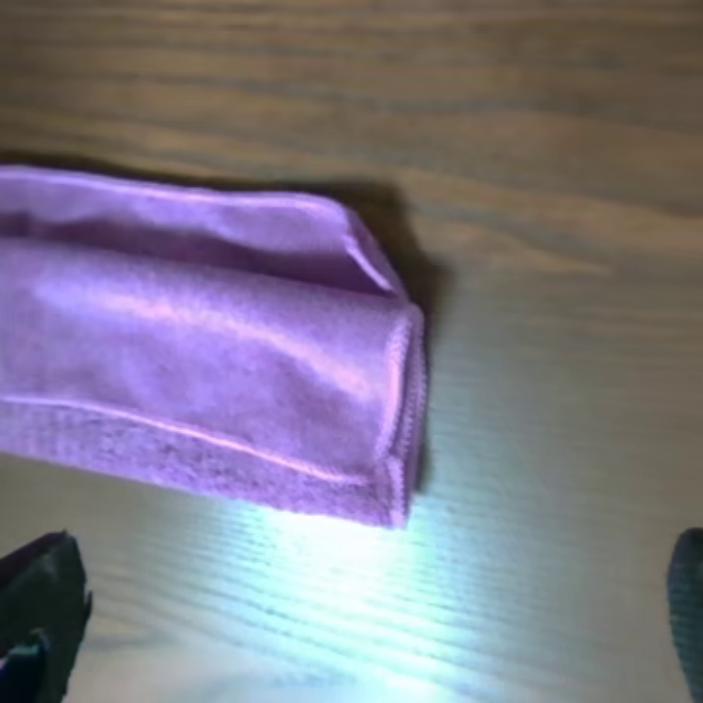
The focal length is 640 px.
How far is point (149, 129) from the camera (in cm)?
24.3
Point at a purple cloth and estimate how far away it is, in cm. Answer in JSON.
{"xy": [145, 332], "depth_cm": 25.5}
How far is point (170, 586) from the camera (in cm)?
28.4
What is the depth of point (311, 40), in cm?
22.1
